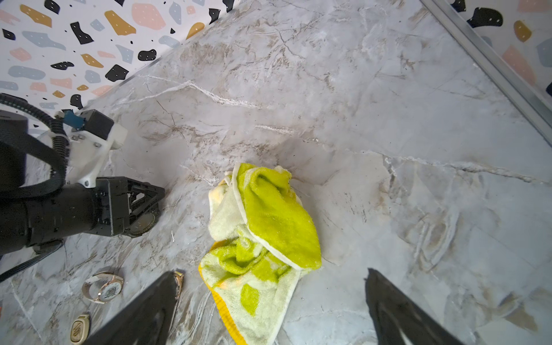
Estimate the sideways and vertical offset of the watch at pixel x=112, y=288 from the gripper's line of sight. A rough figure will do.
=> 0.26 m to the left and 0.21 m down
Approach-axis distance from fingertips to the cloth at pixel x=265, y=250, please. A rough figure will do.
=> roughly 0.11 m
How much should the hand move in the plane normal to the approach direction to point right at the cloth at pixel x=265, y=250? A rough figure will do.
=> 0.01 m to the left and 0.10 m down
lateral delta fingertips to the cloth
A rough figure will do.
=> 0.01 m to the left
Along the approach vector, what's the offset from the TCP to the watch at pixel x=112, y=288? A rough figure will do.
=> roughly 0.14 m
